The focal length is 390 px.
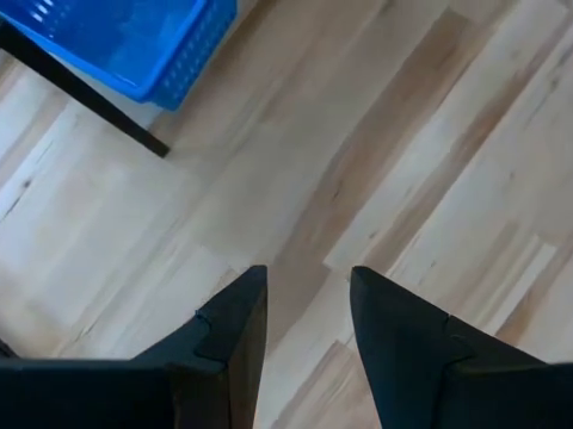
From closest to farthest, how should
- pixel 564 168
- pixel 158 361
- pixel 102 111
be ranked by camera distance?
pixel 158 361 < pixel 102 111 < pixel 564 168

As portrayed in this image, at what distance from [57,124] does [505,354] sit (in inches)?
15.51

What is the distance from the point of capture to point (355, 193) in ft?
1.026

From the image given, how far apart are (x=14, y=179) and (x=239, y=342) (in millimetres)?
377

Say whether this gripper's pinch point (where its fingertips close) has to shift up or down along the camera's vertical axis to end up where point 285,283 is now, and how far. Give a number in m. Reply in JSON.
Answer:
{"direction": "down", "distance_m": 0.035}

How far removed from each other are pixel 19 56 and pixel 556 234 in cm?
35.5

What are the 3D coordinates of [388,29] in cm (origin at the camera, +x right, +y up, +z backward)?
(8.6, 15.7, -32.7)

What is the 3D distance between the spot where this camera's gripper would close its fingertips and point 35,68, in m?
0.169

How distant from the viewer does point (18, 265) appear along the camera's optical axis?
33.8 cm

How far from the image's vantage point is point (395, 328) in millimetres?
75

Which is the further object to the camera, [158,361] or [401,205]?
[401,205]

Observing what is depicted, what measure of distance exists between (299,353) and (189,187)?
164mm

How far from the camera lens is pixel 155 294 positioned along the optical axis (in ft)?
1.053

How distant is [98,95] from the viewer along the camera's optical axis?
0.222m

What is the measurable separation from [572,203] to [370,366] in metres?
0.286

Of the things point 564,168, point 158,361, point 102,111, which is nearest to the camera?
point 158,361

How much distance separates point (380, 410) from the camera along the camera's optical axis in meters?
0.085

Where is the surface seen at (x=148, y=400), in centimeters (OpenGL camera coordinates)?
(-1.2, -1.7, -3.4)

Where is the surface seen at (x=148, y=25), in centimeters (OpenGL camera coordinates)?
(-10.5, 14.4, -29.2)

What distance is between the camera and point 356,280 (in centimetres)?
10.0

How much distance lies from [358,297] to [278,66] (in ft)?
0.925

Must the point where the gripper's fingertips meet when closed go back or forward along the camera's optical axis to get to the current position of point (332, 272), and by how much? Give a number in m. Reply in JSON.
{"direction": "forward", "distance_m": 0.197}

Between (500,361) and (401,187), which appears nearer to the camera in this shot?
(500,361)

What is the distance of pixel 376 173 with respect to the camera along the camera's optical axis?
12.32 inches

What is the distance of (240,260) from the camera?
1.038 feet

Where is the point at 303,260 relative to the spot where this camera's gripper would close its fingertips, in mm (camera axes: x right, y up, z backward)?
(5, -17, -201)
